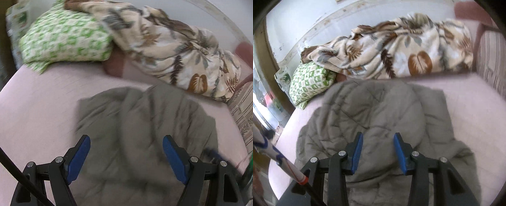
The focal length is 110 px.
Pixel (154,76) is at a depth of 49 centimeters.
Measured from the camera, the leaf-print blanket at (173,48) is 43 centimeters away.
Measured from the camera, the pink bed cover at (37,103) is 31 centimeters away.
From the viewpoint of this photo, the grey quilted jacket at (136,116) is 23 centimeters away.
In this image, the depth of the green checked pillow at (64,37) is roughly 32 centimeters.
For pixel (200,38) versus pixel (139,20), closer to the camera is pixel (139,20).
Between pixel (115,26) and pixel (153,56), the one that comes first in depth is pixel (115,26).
